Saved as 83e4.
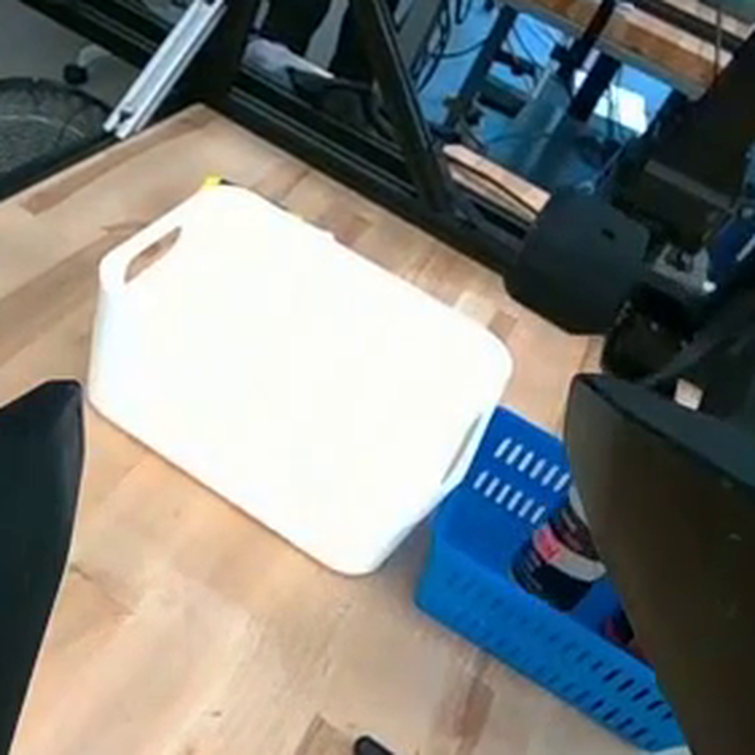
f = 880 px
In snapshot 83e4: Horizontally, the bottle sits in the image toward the right.
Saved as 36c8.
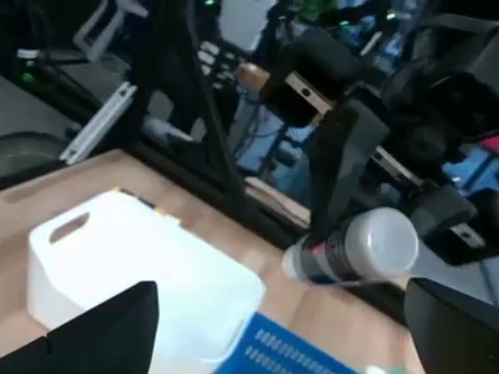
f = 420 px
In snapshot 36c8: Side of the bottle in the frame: right.
